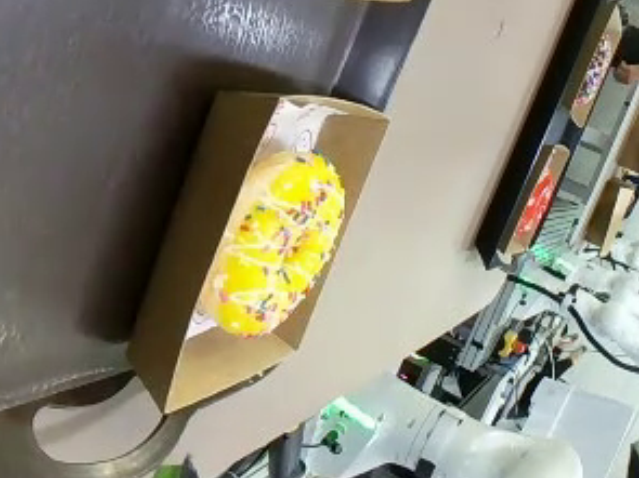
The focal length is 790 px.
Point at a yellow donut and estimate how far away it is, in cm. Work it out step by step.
Pixel: (278, 245)
Edges: (242, 335), (313, 154)
Apparent span = √((313 − 242)² + (335 − 154)²) = 194 px
Physical span ≈ 9.4 cm
Depth = focal length × physical span / apparent span = 790 × 9.4 / 194 = 38.3 cm
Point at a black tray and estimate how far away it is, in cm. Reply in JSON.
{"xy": [89, 18], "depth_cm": 23.5}
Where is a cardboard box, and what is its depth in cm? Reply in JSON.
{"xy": [167, 362], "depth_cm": 31.2}
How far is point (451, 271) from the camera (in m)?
0.910
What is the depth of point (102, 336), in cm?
31.5
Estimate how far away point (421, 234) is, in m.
0.712
